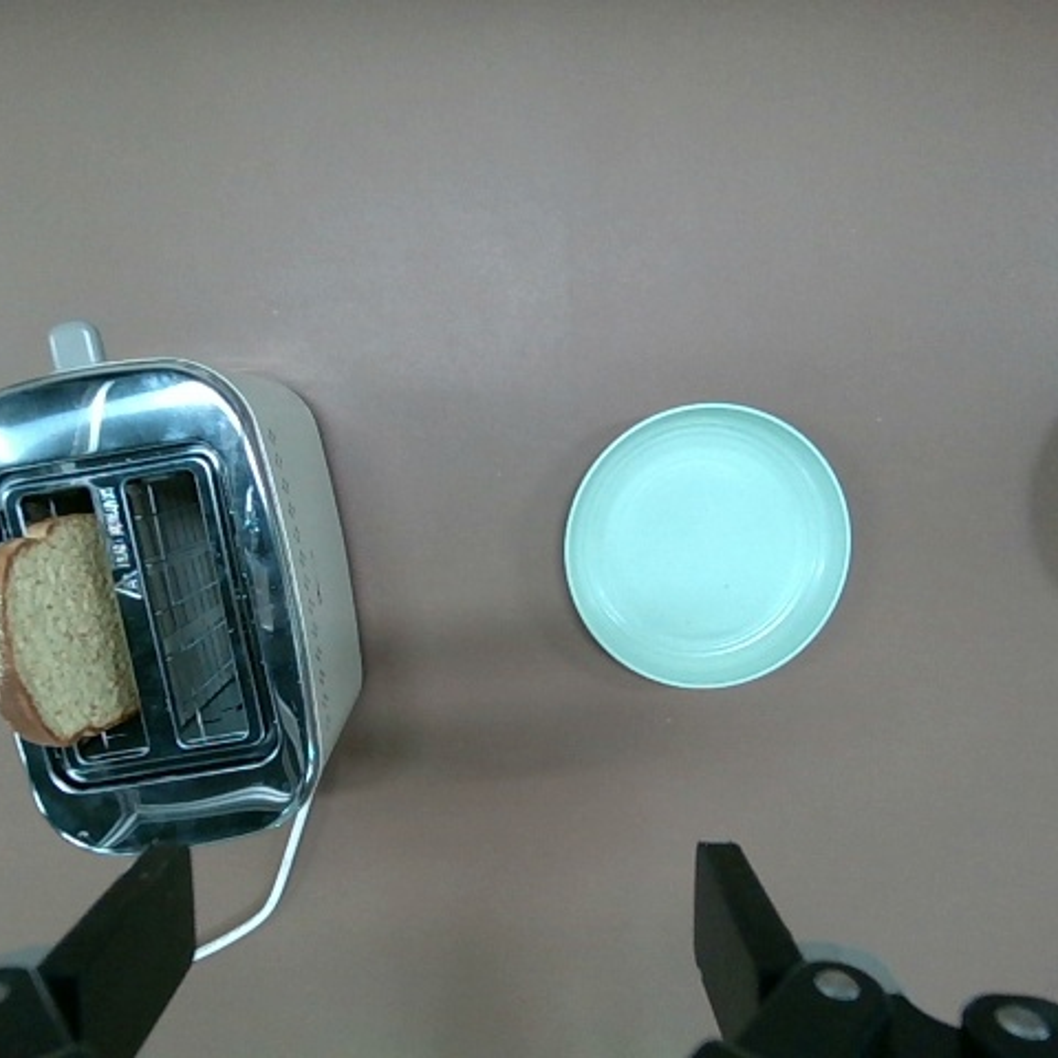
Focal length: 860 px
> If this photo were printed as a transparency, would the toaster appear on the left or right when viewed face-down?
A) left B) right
B
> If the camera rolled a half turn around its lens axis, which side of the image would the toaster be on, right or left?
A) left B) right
B
